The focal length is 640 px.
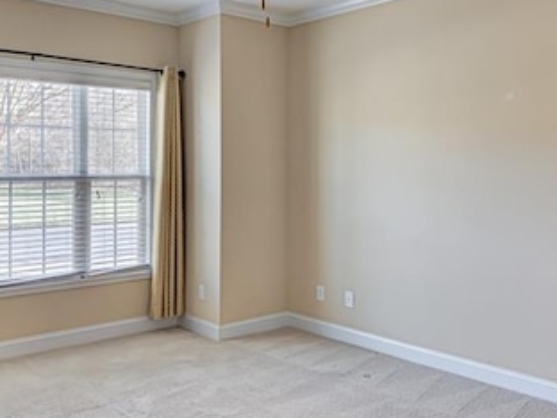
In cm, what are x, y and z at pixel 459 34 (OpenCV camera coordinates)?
(119, -116, 429)

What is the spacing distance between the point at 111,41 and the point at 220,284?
6.88 ft

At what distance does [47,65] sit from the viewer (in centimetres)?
447

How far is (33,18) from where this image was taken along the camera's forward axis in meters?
4.38

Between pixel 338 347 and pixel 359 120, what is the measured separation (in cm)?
172

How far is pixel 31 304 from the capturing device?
179 inches

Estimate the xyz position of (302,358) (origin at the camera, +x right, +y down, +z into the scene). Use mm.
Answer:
(157, 1055, 4702)

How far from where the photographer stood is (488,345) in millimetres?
4294

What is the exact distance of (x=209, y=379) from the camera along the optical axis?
4182mm

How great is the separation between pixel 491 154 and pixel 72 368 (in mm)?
3074

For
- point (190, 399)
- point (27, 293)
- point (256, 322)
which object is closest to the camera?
point (190, 399)

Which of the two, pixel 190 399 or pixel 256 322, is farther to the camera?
pixel 256 322

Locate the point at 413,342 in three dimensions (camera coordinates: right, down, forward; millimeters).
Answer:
(926, 921, 4696)

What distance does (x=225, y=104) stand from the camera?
5004 mm

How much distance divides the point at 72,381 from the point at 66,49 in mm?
2367

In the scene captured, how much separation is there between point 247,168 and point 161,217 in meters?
0.80

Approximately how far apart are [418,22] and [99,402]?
325 centimetres

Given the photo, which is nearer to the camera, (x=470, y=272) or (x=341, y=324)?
(x=470, y=272)

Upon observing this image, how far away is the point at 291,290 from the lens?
18.2 ft

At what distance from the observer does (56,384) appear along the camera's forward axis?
395 centimetres

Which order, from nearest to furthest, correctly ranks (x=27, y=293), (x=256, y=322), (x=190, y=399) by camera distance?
(x=190, y=399) → (x=27, y=293) → (x=256, y=322)

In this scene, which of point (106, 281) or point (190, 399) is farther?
point (106, 281)

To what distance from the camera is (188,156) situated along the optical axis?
5.27 meters
